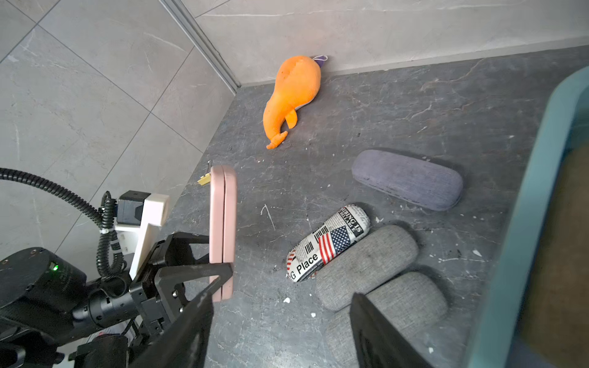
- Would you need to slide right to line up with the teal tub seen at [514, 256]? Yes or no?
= yes
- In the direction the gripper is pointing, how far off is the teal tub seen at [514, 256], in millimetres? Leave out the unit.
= 40
